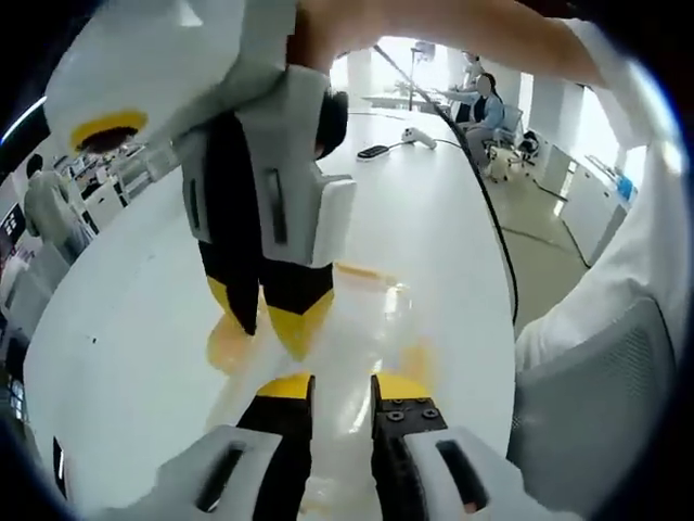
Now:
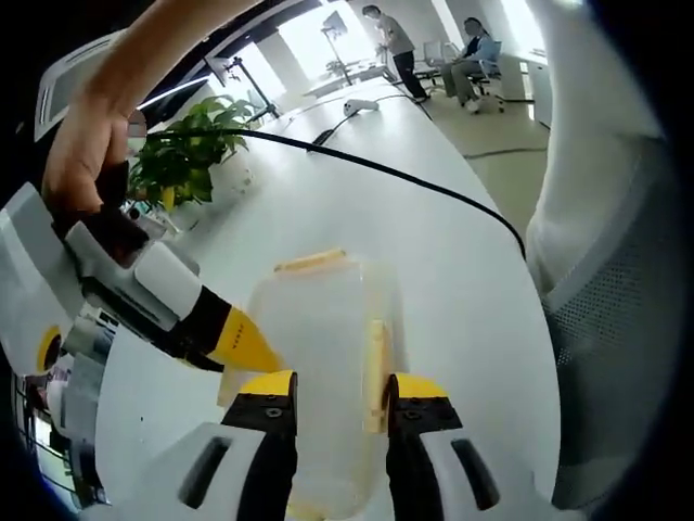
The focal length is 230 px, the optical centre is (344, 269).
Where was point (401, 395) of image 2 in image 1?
on the gripper
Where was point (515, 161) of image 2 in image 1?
[523, 244]
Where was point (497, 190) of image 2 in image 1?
hidden
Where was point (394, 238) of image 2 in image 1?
[418, 275]
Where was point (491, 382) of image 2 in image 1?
[463, 423]
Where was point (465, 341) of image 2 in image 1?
[452, 384]
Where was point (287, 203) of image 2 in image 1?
hidden
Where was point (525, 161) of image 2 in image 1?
[532, 248]
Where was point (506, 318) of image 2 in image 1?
[488, 377]
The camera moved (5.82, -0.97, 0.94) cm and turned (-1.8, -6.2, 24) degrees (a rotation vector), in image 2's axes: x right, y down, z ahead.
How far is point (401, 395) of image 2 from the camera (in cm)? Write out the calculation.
Same point in image 1: it moves with the camera, so can't triangulate
Depth ≈ 8.6 cm
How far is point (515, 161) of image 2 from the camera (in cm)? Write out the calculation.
Same point in image 1: (523, 244)
Lens distortion: too large to triangulate
Depth ≈ 134.9 cm
